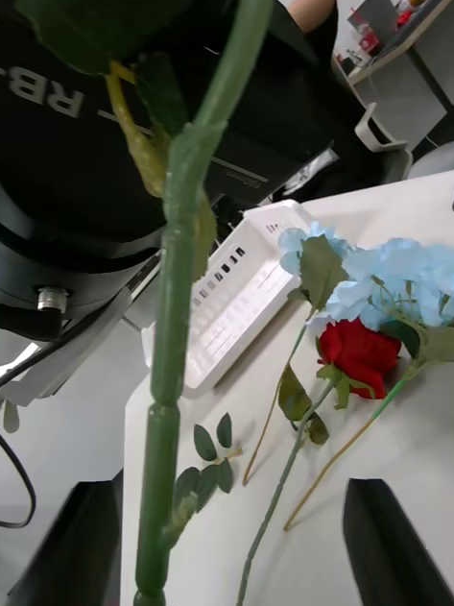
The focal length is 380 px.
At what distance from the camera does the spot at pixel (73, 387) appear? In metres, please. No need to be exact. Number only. 2.44
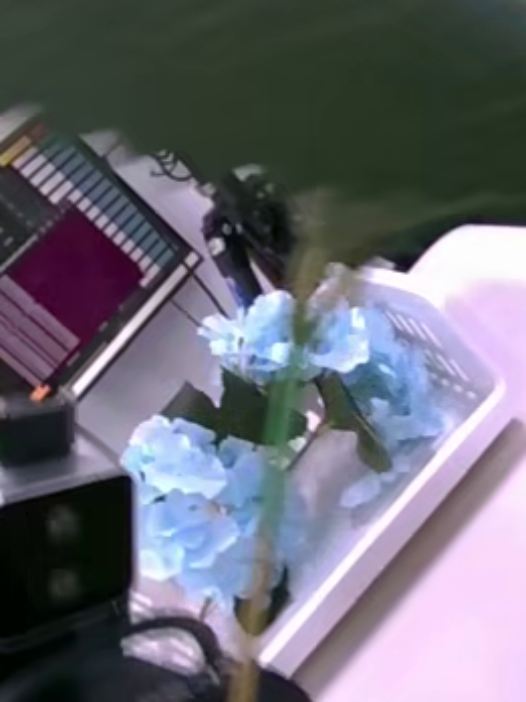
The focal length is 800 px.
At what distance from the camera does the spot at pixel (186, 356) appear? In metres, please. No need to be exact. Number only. 2.23
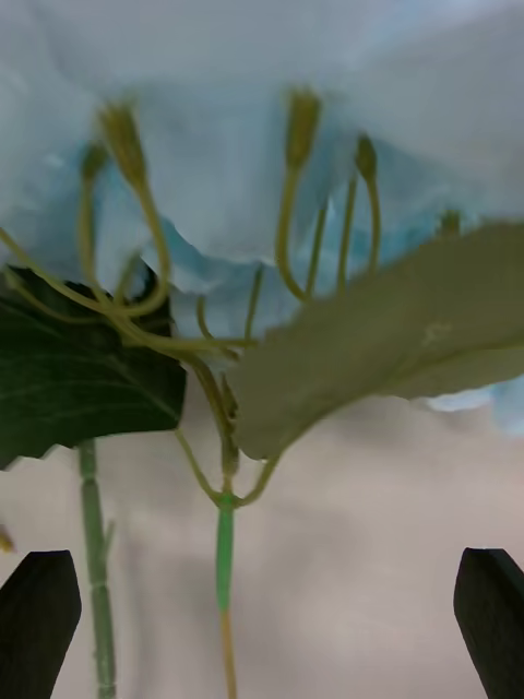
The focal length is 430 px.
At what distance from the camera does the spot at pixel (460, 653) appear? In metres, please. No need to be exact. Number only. 0.14
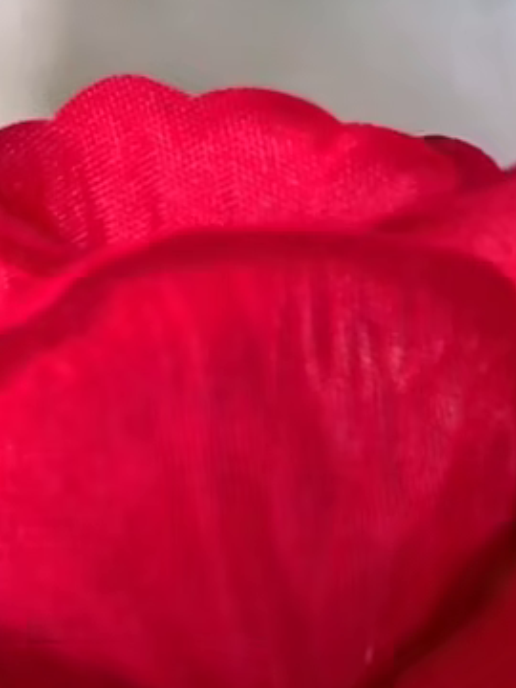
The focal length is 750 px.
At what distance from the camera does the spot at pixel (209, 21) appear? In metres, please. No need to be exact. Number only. 0.11
